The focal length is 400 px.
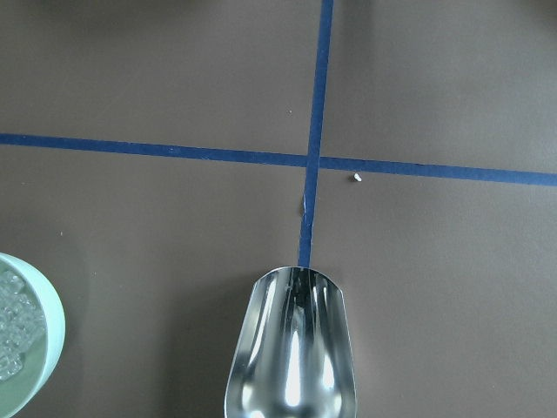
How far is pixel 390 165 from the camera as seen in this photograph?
336mm

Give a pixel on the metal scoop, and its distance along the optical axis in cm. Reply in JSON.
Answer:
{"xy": [291, 348], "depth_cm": 31.5}

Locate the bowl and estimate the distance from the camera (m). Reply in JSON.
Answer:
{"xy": [54, 332], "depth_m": 0.315}

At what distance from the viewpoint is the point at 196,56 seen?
352 mm

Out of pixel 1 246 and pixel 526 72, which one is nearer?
pixel 526 72

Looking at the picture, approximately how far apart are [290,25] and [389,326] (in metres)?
0.27

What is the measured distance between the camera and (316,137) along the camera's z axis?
34.1 cm

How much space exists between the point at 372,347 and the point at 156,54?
0.31m

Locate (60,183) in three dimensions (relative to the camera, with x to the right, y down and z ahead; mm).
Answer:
(-195, -22, 359)

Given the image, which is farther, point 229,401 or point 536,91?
point 536,91

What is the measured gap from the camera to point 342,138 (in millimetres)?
340

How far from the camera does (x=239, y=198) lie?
345mm

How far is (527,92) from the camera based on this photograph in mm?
329

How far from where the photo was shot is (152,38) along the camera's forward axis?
0.36 m

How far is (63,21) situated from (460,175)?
37.5 centimetres

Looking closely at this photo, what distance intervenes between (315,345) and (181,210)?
15.8 cm

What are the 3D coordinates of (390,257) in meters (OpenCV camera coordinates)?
(0.092, 0.041, 0.333)

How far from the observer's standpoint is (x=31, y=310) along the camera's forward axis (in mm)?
349

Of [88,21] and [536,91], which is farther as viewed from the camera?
[88,21]
